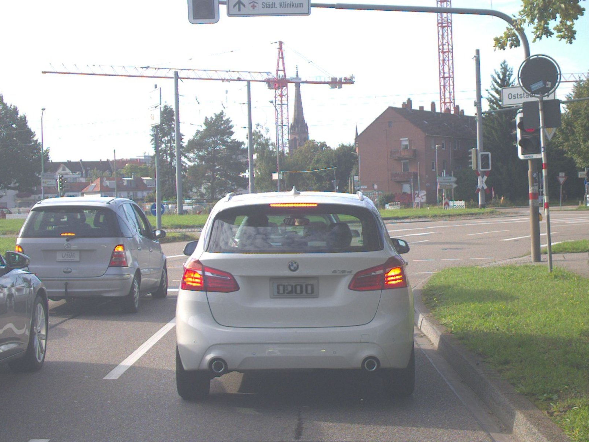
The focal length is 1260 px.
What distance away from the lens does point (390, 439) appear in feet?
26.4

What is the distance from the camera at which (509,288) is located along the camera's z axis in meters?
17.1

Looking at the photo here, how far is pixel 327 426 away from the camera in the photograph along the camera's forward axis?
8.48 metres

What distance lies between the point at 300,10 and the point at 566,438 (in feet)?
65.9

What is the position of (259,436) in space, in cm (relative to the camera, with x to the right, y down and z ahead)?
(-23, 137, 813)

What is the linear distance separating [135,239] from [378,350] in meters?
8.21

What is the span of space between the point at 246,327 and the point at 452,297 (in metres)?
8.25

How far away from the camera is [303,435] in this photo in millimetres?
8206

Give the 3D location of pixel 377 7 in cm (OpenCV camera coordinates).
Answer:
(175, -445, 2654)

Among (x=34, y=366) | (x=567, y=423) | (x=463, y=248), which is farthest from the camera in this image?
(x=463, y=248)

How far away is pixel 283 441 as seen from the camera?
26.4ft

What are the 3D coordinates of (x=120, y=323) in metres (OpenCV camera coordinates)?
(-2.16, 1.26, 15.71)

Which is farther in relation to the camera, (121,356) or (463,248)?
(463,248)

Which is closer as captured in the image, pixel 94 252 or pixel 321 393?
pixel 321 393

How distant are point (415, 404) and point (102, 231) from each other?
812 centimetres

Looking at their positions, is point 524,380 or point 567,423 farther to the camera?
point 524,380

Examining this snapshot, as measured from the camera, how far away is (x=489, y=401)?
9454 mm

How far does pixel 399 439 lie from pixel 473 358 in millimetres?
3004

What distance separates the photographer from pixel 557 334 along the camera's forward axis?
452 inches

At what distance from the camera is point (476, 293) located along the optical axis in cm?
1692

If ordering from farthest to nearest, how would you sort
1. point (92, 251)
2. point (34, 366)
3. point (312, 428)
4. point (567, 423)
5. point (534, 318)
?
point (92, 251), point (534, 318), point (34, 366), point (312, 428), point (567, 423)

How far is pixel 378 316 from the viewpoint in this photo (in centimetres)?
885

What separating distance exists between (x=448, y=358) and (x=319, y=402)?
10.8 feet
